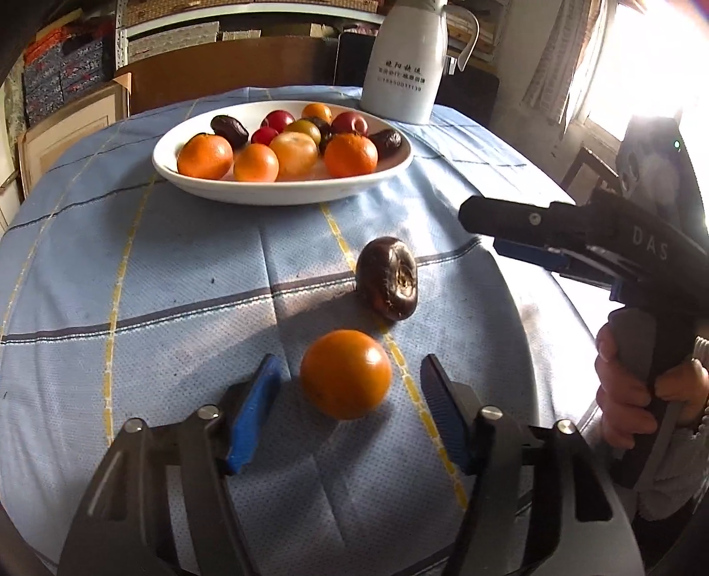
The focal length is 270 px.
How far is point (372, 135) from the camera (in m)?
0.247
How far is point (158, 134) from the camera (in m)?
0.284
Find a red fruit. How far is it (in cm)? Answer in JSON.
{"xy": [353, 122], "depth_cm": 25.3}
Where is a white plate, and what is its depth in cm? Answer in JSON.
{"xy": [321, 188], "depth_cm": 16.4}
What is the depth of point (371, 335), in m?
0.145
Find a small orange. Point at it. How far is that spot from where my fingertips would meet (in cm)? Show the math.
Where the fingertips would meet: at (350, 363), depth: about 13.1 cm
Small orange: at (345, 368), depth: about 9.6 cm
Forward = object depth - fingertip depth = 9.6 - 13.1 = -3.5 cm
Right of the fingertips: about -0.2 cm
Down from the fingertips: about -0.7 cm
Distance = sqrt(forward^2 + right^2 + down^2) = sqrt((-3.5)^2 + (-0.2)^2 + (-0.7)^2) = 3.6 cm
